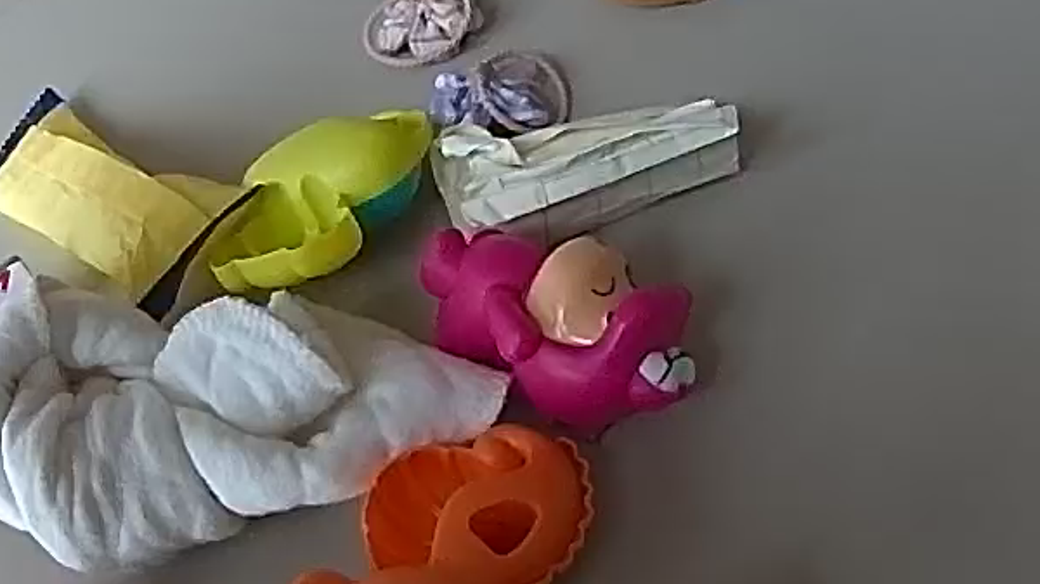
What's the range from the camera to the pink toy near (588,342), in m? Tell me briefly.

Relative to the camera, the pink toy near (588,342) sits at a depth of 0.226 metres.

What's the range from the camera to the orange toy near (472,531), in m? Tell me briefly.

Relative to the camera, the orange toy near (472,531) sits at a depth of 0.210 metres.

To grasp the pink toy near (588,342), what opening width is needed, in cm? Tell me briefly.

The pink toy near (588,342) has a width of 3.7 centimetres.

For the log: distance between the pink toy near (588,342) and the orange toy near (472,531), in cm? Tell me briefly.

Straight-line distance, the pink toy near (588,342) to the orange toy near (472,531): 4.7 centimetres.

